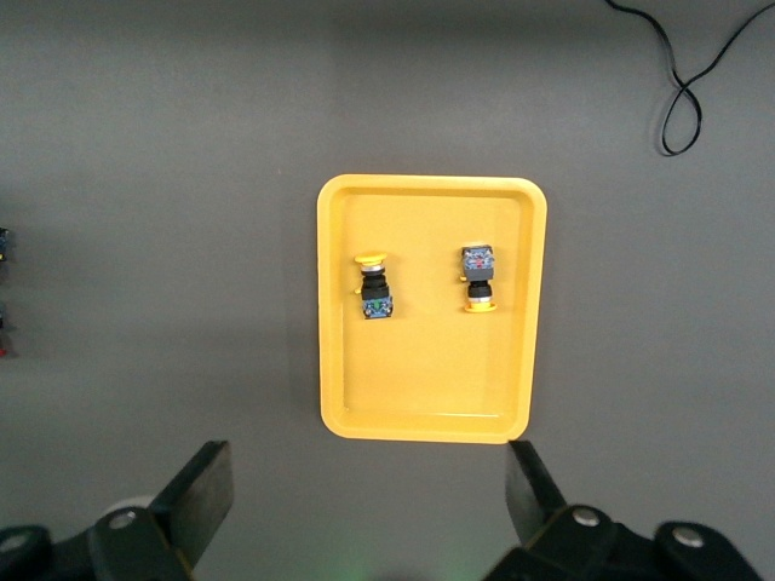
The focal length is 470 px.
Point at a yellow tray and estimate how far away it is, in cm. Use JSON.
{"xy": [437, 372], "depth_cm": 61.2}
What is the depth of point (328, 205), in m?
0.545
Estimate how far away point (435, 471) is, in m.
0.645
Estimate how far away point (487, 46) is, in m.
0.527
